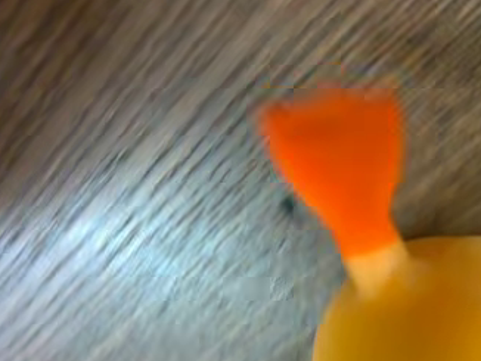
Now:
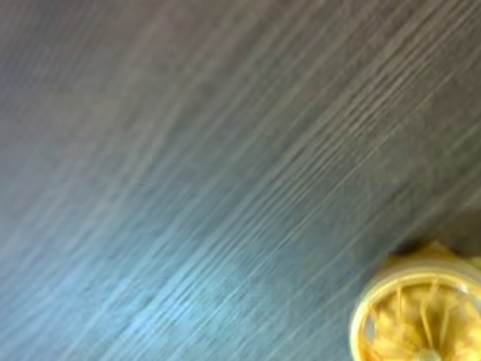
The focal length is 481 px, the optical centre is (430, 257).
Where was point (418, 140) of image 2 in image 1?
out of view
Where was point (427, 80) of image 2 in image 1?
out of view
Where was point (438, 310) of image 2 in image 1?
out of view
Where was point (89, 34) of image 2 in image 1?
out of view
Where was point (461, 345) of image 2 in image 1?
out of view
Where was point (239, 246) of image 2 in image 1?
out of view
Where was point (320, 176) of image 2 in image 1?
out of view
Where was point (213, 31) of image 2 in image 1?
out of view
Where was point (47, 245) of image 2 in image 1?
out of view
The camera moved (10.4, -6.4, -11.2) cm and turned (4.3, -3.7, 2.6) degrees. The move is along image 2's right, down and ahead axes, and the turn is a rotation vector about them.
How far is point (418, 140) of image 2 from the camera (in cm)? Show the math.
In image 1: out of view, so can't triangulate
Estimated depth ≈ 15.1 cm
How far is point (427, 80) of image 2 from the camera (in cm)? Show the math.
In image 1: out of view, so can't triangulate
Estimated depth ≈ 14.4 cm
